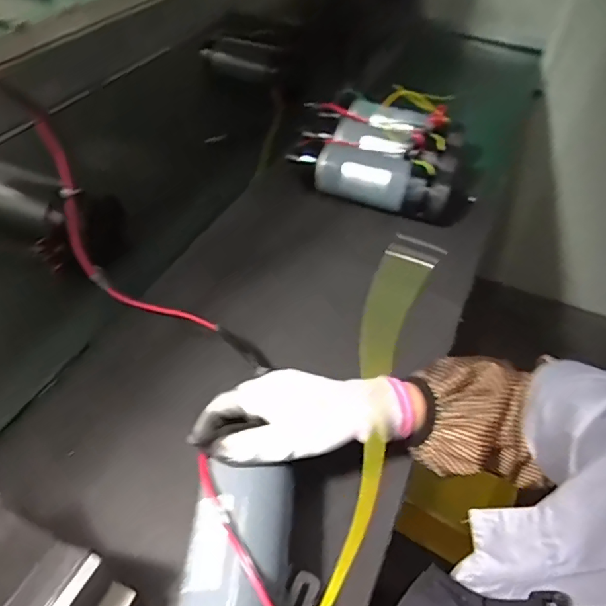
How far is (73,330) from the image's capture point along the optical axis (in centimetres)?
52.2

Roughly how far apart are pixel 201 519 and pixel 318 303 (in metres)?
0.465

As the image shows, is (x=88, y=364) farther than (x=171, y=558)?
Yes

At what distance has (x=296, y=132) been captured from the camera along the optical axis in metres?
0.793

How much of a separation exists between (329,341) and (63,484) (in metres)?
0.458

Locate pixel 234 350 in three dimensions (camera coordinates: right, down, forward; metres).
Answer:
(-0.068, 0.047, 0.489)

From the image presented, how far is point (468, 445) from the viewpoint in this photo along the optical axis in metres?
0.391

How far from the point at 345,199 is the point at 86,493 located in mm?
484

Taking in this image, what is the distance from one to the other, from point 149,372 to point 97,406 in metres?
0.057

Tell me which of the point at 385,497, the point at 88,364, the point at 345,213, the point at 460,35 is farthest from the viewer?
the point at 460,35

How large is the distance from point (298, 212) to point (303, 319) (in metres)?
0.176

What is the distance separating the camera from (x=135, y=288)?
64.7 centimetres

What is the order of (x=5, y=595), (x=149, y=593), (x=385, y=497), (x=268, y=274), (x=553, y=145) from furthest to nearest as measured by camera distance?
(x=553, y=145)
(x=268, y=274)
(x=385, y=497)
(x=149, y=593)
(x=5, y=595)

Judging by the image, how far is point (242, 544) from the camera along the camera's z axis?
1.080 ft

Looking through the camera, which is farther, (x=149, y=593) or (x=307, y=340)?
(x=307, y=340)

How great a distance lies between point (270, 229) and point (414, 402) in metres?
0.439

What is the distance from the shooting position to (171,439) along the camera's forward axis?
17.77 inches

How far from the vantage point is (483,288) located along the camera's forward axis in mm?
1457

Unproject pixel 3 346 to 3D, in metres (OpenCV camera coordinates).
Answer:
(-0.308, 0.045, 0.508)

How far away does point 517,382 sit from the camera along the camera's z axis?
0.411m

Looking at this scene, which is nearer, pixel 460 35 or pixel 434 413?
pixel 434 413

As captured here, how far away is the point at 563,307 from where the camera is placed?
57.17 inches

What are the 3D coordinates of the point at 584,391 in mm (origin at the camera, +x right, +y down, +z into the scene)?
(201, 63, 353)
